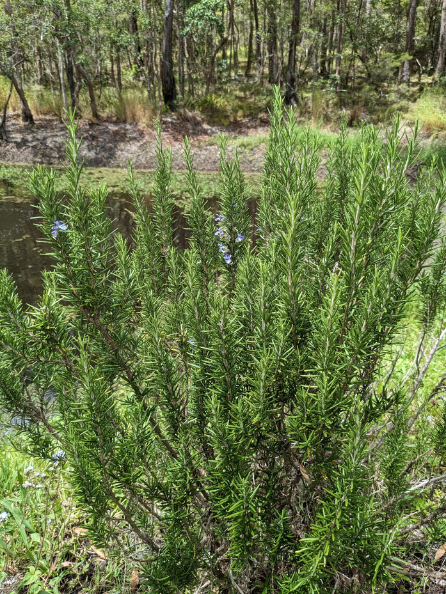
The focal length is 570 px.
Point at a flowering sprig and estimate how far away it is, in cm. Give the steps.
Location: (226, 238)
Edge pixels: (222, 214), (231, 264)
Size in pixels = sqrt((231 - 222)^2 + (264 - 214)^2) = 51 px
True size: about 8.0 cm
Distance = focal length * true size / size in pixels = 570 * 8.0 / 51 = 89.4 cm
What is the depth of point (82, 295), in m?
0.770
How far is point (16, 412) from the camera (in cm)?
81.5
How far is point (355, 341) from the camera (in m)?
0.740
